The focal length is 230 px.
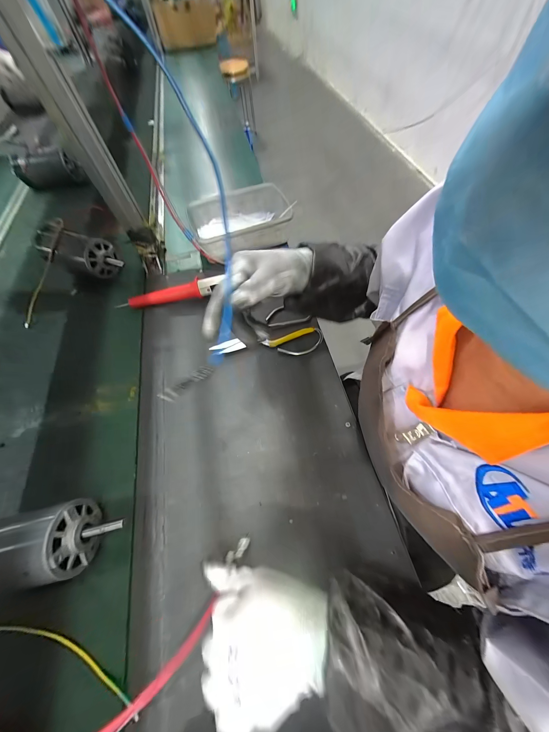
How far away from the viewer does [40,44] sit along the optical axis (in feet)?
0.920

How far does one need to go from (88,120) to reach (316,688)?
71.9 cm

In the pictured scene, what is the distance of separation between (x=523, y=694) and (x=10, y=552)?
0.475 meters

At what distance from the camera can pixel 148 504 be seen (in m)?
0.328

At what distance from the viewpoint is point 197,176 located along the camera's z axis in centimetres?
99.1

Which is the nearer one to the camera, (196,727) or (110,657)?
(196,727)

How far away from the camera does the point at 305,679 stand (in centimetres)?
18.7

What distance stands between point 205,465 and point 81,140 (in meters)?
0.531

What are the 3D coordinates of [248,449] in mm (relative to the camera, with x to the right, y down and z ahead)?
(-40, 128, 357)

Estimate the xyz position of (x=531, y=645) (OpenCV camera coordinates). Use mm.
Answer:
(155, 168, 141)

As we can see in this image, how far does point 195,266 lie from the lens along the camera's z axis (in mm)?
577

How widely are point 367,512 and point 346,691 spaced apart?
0.158 meters

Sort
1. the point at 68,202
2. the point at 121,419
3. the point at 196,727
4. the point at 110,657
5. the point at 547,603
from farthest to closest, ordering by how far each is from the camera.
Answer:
the point at 68,202, the point at 121,419, the point at 110,657, the point at 196,727, the point at 547,603

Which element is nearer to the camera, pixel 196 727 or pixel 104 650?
pixel 196 727

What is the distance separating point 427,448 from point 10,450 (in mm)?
590

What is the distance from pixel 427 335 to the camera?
0.219 meters

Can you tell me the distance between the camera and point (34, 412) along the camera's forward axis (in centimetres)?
41.2

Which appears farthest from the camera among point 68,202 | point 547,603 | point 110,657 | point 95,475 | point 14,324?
point 68,202

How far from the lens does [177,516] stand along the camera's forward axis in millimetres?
319

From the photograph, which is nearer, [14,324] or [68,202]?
[14,324]

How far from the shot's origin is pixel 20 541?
27.2cm

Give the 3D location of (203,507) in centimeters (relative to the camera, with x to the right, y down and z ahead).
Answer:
(-9.9, 19.7, 32.7)
